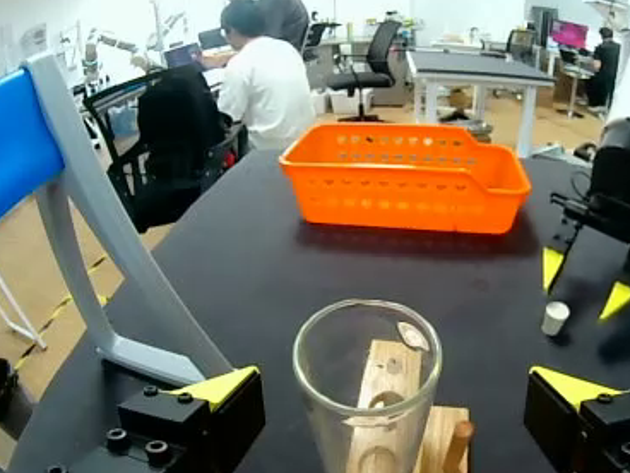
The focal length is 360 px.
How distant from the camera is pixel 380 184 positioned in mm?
396

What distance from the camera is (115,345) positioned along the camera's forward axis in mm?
311

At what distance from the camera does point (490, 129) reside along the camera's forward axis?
2104mm

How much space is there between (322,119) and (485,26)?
2825 millimetres

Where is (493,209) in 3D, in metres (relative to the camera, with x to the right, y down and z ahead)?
(0.200, -0.031, 0.373)

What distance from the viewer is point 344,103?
3510 millimetres

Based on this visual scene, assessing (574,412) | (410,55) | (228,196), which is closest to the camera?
(574,412)

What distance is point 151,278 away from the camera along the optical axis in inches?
8.57

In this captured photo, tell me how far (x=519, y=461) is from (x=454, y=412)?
0.202 ft

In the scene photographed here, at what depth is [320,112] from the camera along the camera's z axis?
3.639 metres

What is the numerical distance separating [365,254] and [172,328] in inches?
9.23

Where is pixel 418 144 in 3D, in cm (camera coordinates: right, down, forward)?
(14.5, -13.2, 49.4)

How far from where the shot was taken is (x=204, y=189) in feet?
3.905

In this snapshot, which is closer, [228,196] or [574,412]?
[574,412]

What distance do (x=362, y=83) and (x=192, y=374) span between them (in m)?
2.731

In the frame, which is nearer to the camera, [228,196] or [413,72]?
[228,196]

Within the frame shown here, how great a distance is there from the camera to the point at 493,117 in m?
3.171
